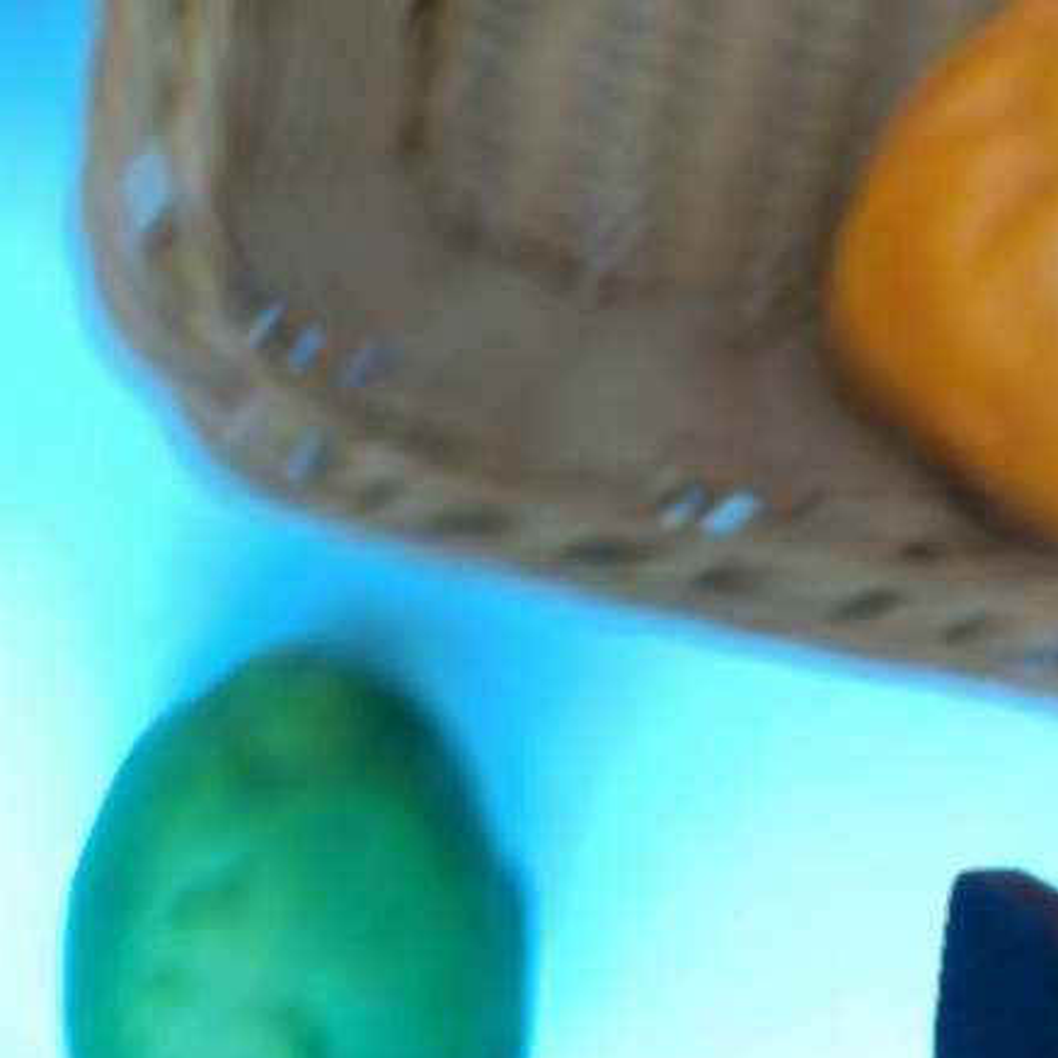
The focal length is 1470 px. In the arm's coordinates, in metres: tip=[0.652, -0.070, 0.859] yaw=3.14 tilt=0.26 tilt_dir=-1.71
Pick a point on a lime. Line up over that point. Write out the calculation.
Lime: at (289, 933)
Going straight down, the gripper lands at: (312, 728)
Offset right in the picture ≈ -0.004 m
Offset up in the picture ≈ -0.022 m
Picture right, in the arm's axes = (cos(yaw), sin(yaw)) = (cos(3.14), sin(3.14)) = (-1.000, 0.002)
Picture up, in the arm's axes = (-sin(yaw), cos(yaw)) = (-0.002, -1.000)
Move = offset right × picture right + offset up × picture up = -0.004 × (-1.000, 0.002) + (-0.022) × (-0.002, -1.000) = (0.004, 0.022) m
Goal = tip + move = (0.652, -0.070) + (0.004, 0.022) = (0.656, -0.048) m
Length of the move = √(0.004² + 0.022²) = 0.022 m
Lined up before the move (within 0.02 m)? 0.022 ≥ 0.02, so no
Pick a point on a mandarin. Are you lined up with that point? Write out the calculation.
Mandarin: at (981, 291)
Going straight down, the gripper lands at: (312, 728)
Offset right in the picture ≈ 0.076 m
Offset up in the picture ≈ 0.056 m
Picture right, in the arm's axes = (cos(yaw), sin(yaw)) = (cos(3.14), sin(3.14)) = (-1.000, 0.002)
Picture up, in the arm's axes = (-sin(yaw), cos(yaw)) = (-0.002, -1.000)
Move = offset right × picture right + offset up × picture up = 0.076 × (-1.000, 0.002) + 0.056 × (-0.002, -1.000) = (-0.076, -0.056) m
Goal = tip + move = (0.652, -0.070) + (-0.076, -0.056) = (0.576, -0.126) m
Length of the move = √((-0.076)² + (-0.056)²) = 0.094 m
Lined up (within 0.02 m)? 0.094 ≥ 0.02, so no
